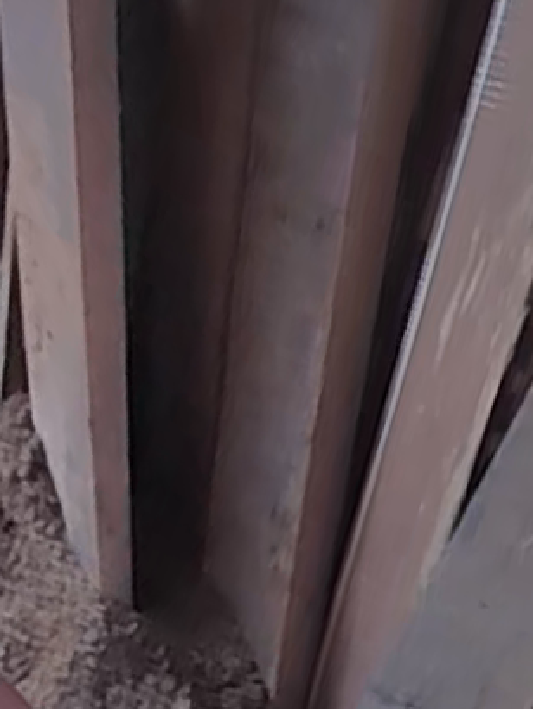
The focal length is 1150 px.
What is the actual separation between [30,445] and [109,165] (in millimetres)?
297

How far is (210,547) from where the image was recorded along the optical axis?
1.09 metres

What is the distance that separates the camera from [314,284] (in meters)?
0.91

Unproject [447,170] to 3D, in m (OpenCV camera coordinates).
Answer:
(0.133, -0.135, 0.844)

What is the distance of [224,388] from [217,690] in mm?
290

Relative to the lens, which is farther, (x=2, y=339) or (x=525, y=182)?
(x=2, y=339)

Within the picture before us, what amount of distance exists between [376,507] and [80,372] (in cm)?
27.9

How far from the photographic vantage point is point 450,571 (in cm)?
84.7

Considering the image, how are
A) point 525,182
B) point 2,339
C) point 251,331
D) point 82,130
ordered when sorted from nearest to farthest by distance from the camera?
point 525,182 → point 82,130 → point 251,331 → point 2,339

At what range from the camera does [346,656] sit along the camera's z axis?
1059 mm

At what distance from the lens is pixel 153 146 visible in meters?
0.97

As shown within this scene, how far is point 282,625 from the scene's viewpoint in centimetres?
105.8

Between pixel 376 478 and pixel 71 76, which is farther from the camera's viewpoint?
pixel 376 478

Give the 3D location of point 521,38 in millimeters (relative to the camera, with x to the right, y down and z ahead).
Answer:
(172, -212, 775)

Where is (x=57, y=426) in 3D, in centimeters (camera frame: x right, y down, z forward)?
(-18.4, 6.4, 102.3)

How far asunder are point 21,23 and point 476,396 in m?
0.44

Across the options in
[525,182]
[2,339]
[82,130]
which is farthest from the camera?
[2,339]

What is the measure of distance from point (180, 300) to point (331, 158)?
0.691ft

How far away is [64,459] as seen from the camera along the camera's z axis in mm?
1032

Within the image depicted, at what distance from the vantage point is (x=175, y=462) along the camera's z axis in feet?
3.58

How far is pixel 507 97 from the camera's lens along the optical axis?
2.592 feet

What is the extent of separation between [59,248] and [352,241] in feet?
0.79
